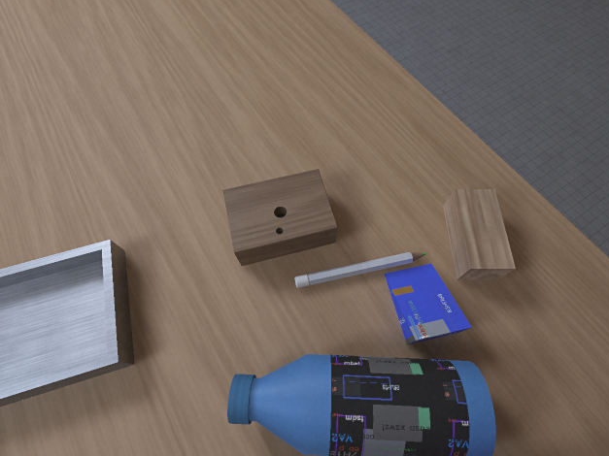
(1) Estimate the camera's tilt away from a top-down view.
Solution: ~25°.
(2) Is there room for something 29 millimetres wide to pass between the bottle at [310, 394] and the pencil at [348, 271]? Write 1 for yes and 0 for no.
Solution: 1
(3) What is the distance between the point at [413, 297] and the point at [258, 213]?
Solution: ~143 millimetres.
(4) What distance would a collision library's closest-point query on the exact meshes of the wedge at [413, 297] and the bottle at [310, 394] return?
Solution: ~13 millimetres.
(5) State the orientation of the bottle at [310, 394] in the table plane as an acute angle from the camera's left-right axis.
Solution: ~3°.
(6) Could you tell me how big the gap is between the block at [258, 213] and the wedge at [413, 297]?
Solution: ~50 millimetres.
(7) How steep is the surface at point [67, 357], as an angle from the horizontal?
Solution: ~0°.
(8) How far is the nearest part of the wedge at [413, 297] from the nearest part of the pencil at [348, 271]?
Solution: ~5 millimetres.
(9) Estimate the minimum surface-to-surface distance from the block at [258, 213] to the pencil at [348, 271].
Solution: ~23 millimetres.
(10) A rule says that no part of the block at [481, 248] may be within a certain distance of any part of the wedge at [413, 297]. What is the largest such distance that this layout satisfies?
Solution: ~16 millimetres.
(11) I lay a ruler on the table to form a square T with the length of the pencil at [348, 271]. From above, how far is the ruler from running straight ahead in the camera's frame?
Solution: ~12°.
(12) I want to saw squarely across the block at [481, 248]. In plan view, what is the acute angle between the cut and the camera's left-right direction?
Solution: ~4°.
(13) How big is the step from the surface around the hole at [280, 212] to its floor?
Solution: ~14 millimetres.
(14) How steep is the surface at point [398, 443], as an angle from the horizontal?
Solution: ~41°.
